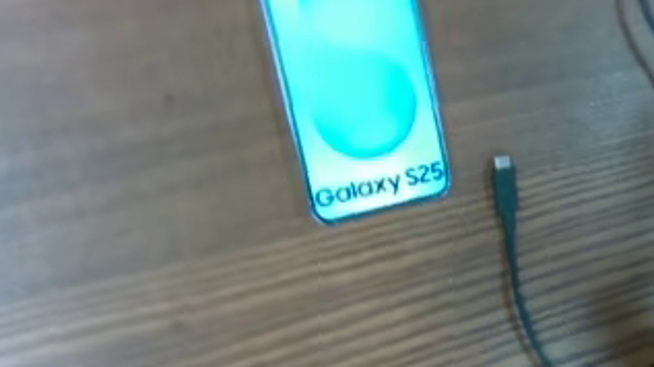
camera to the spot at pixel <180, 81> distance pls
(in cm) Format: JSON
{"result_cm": 31.5}
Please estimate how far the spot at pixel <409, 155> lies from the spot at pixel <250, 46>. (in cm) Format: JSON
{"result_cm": 8.8}
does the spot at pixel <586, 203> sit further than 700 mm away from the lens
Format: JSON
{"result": false}
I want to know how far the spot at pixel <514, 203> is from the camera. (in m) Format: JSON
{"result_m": 0.343}
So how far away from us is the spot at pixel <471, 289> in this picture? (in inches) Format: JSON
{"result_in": 13.6}
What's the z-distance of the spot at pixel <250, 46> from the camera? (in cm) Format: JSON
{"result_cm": 31.9}
